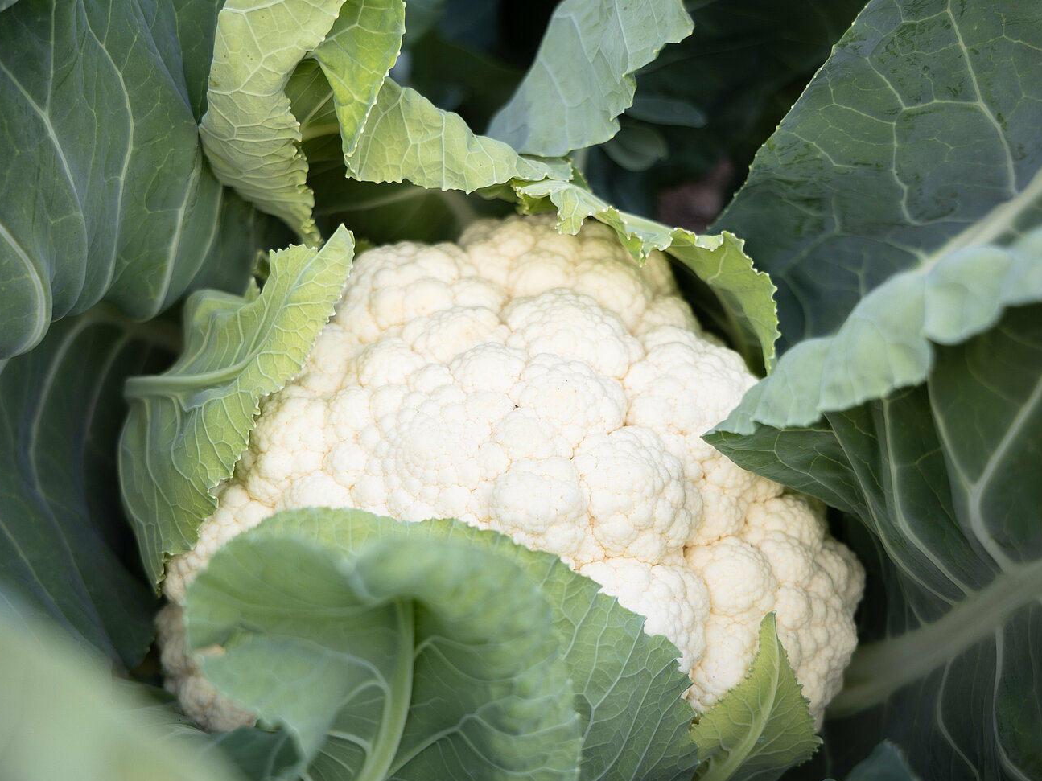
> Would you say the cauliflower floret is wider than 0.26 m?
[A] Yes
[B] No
B
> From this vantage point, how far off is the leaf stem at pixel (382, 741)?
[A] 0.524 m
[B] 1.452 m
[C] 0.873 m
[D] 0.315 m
D
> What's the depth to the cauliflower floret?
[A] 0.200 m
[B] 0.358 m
B
